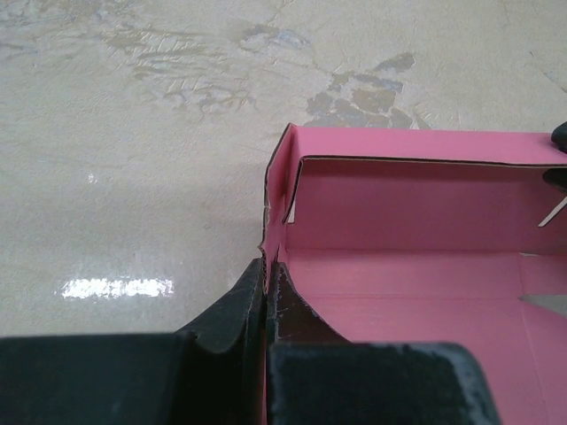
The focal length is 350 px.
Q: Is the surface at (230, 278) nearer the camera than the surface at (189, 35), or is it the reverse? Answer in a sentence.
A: The surface at (230, 278) is the nearer one.
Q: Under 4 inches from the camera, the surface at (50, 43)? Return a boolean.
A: false
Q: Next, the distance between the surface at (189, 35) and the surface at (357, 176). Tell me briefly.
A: Roughly 6.4 inches in a straight line.
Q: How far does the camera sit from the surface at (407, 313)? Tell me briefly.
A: Approximately 6.8 inches.
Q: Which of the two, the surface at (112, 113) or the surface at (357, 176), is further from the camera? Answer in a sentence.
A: It's the surface at (112, 113).
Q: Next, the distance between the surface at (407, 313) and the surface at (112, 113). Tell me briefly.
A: 7.6 inches
